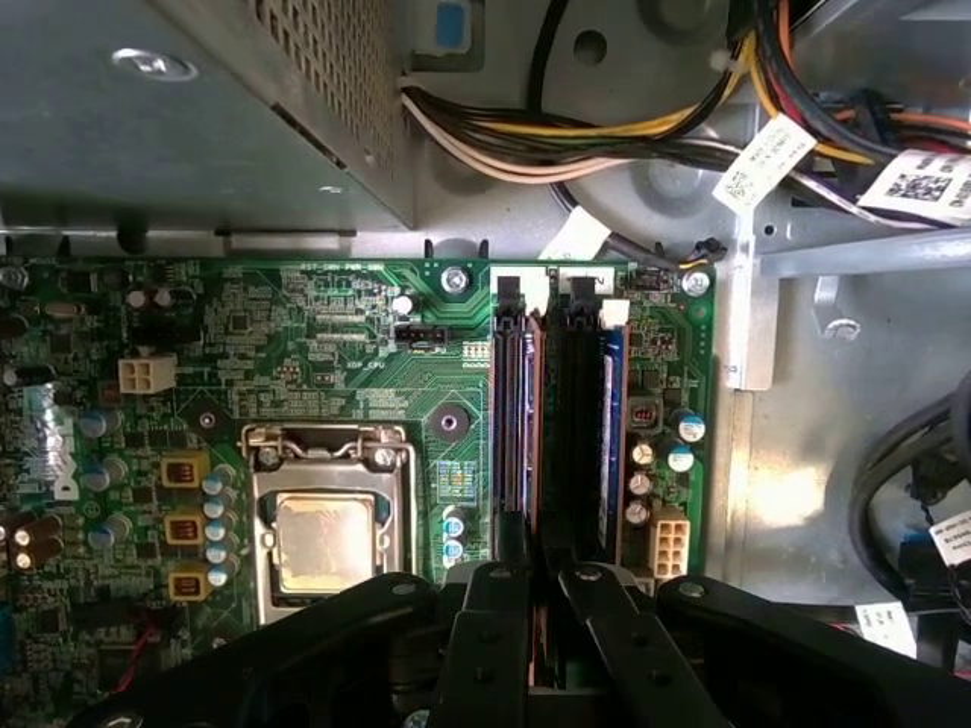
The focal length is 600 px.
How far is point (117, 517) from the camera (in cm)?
18.8
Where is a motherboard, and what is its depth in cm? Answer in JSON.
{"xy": [240, 439], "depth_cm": 18.6}
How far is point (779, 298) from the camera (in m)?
0.196
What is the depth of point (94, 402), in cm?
18.4
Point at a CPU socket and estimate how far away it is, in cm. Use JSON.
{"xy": [336, 514], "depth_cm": 18.4}
